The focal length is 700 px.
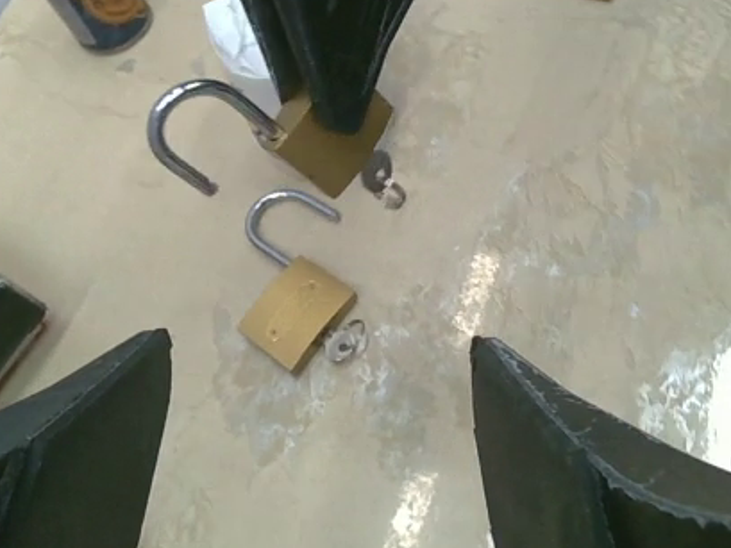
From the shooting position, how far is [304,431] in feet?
1.436

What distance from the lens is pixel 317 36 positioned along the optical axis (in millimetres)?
186

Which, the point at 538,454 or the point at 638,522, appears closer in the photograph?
the point at 638,522

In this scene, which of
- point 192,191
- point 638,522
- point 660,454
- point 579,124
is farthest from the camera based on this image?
point 192,191

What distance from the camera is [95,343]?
491 millimetres

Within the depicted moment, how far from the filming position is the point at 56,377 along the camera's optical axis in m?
0.486

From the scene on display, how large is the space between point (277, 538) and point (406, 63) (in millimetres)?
360

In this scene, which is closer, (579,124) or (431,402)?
(431,402)

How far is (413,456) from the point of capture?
0.419 meters

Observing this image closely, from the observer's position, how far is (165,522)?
1.408 feet

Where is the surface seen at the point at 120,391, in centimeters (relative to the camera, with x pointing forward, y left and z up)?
(11.5, 4.0, -1.9)

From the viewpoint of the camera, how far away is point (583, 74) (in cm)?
51.5

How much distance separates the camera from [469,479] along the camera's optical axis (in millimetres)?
408

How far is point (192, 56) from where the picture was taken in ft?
1.960

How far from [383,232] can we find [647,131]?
0.199 m

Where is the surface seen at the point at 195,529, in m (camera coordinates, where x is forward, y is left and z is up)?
(0.424, 0.102, -0.153)

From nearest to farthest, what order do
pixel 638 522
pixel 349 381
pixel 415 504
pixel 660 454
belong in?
pixel 638 522
pixel 660 454
pixel 415 504
pixel 349 381

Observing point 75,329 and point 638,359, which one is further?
point 75,329

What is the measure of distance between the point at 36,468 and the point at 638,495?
0.069 m

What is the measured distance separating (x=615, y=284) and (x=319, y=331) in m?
0.190

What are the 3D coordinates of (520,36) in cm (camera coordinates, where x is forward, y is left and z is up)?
(54.0, -12.3, 18.8)

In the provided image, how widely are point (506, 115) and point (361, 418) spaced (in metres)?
0.245

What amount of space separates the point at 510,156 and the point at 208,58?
0.913 ft
